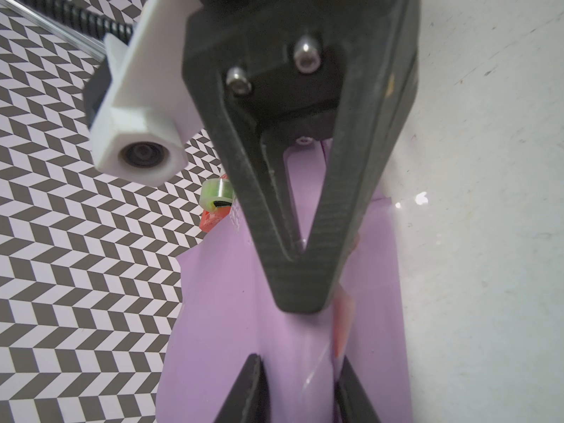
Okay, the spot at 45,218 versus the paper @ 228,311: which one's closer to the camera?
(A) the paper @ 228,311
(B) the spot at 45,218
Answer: A
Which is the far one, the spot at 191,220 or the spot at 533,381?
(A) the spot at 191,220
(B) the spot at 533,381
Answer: A
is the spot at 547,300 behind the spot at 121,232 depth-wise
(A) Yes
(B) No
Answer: B
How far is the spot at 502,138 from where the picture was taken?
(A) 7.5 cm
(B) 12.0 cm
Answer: B
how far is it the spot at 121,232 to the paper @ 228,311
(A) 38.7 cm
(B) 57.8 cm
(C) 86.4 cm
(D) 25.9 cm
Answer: A
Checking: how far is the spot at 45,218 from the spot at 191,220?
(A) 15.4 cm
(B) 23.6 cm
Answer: B
